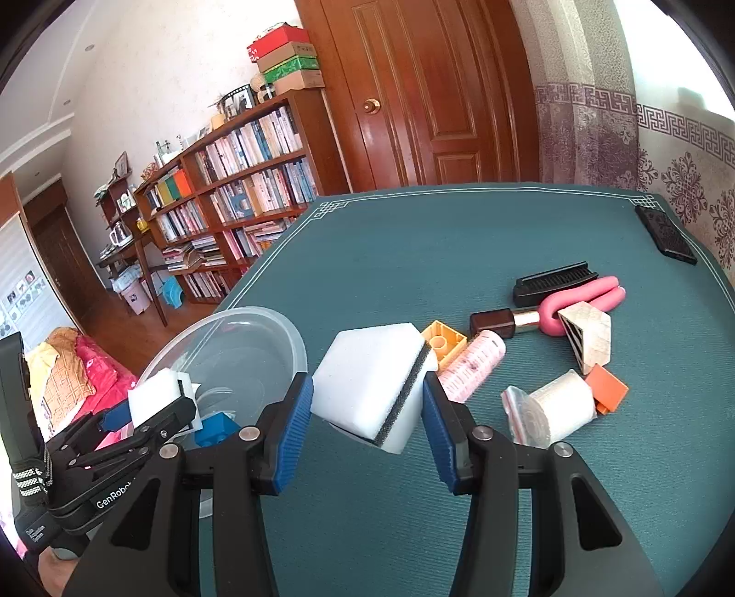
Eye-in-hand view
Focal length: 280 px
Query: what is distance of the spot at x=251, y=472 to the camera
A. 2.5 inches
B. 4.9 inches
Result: A. 2.5 inches
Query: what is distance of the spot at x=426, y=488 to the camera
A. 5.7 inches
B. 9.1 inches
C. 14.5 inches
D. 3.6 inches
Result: A. 5.7 inches
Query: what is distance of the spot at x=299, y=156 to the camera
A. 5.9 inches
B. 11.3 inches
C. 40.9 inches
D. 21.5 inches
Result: C. 40.9 inches
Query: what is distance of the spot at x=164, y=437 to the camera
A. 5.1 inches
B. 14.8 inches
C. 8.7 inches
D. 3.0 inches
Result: A. 5.1 inches
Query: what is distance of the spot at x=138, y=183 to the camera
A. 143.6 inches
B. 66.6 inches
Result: B. 66.6 inches
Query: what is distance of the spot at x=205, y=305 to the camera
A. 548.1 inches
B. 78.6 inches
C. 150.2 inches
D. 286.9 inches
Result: B. 78.6 inches
